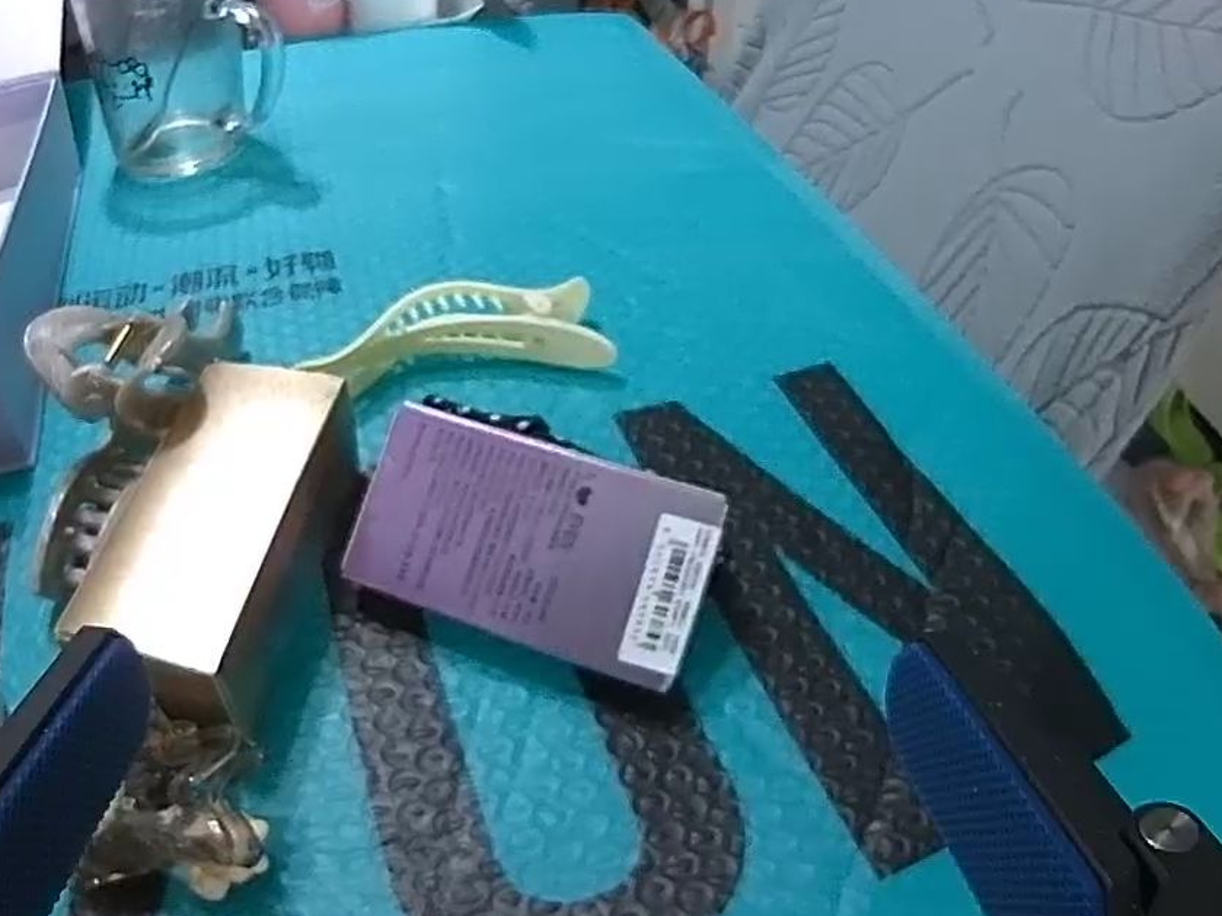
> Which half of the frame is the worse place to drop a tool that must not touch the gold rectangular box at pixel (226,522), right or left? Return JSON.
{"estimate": "left"}
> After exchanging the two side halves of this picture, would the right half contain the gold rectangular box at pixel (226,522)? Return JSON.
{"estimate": "yes"}
